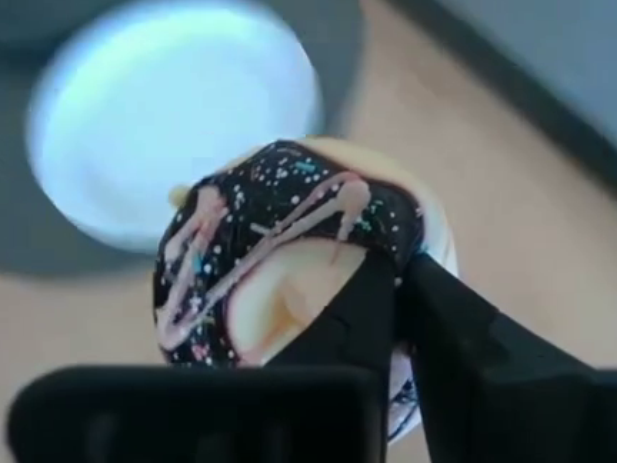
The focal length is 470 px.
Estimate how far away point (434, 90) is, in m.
0.343
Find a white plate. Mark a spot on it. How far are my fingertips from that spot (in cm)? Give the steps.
Where the fingertips would meet: pixel (399, 287), depth ≈ 10.9 cm
White plate: pixel (177, 85), depth ≈ 35.0 cm
Ahead = object depth - fingertip depth = 35.0 - 10.9 = 24.1 cm
Right of the fingertips ≈ -14.4 cm
Down from the fingertips ≈ -11.2 cm
Straight-line distance = sqrt(ahead^2 + right^2 + down^2) = sqrt(24.1^2 + (-14.4)^2 + (-11.2)^2) = 30.2 cm
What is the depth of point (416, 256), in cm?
10.3
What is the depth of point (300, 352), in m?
0.063
